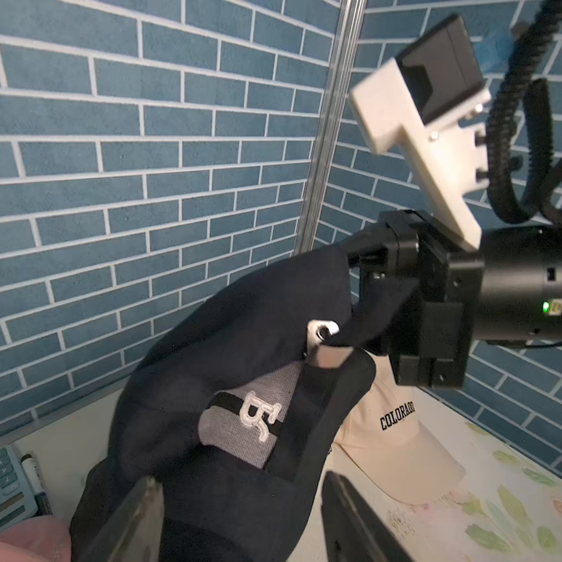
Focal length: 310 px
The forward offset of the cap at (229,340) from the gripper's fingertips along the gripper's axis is 8.0 cm.
